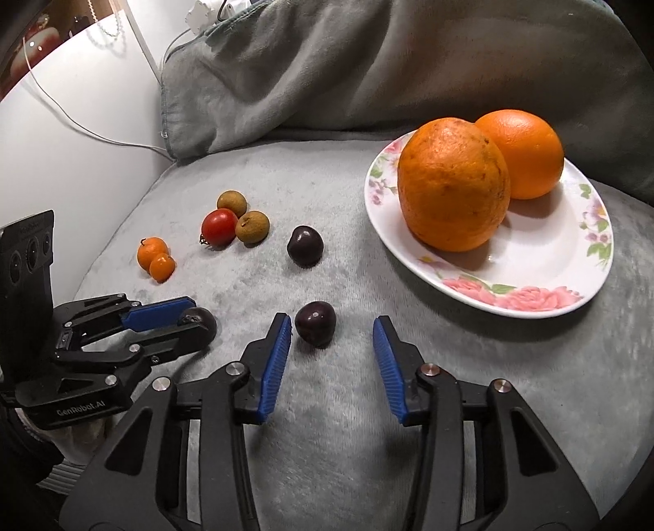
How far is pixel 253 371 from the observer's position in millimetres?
78

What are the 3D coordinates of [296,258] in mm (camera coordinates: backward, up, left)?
(-163, -1, 21)

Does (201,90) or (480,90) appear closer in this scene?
(480,90)

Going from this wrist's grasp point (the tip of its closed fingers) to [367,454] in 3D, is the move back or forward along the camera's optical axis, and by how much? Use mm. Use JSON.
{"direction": "back", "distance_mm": 41}

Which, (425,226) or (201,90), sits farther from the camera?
(201,90)

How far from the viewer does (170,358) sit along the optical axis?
0.12m

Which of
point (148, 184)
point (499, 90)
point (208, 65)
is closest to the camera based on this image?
point (499, 90)

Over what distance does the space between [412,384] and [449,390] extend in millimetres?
13

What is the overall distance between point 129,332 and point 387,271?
0.806 feet

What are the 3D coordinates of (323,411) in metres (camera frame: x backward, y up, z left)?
(-0.107, -0.075, 0.003)

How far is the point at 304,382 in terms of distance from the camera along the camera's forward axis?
0.391ft

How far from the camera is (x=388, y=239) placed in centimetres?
12.4

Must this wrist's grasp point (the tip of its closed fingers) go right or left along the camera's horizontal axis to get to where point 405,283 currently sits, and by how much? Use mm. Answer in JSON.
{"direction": "right", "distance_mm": 43}

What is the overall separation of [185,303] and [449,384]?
0.17m

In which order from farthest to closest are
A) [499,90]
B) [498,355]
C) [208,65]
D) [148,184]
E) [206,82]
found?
1. [148,184]
2. [206,82]
3. [208,65]
4. [499,90]
5. [498,355]

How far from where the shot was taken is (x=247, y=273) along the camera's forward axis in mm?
179

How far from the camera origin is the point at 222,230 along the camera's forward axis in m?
0.19

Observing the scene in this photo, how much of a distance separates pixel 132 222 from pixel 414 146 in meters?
0.42

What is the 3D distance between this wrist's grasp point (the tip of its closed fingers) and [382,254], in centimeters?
5.8

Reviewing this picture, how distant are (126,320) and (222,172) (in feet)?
0.76

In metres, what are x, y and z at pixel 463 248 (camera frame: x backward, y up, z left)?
(-0.118, 0.005, -0.070)

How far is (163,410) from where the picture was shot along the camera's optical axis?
5.2 cm

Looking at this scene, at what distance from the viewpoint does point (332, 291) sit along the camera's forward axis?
0.15 meters

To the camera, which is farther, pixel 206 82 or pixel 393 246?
pixel 206 82

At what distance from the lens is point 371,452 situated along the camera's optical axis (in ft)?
0.29

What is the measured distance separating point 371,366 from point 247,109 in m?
0.33

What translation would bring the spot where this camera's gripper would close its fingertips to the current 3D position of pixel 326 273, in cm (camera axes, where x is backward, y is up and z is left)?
(-3.1, 2.6, 0.3)
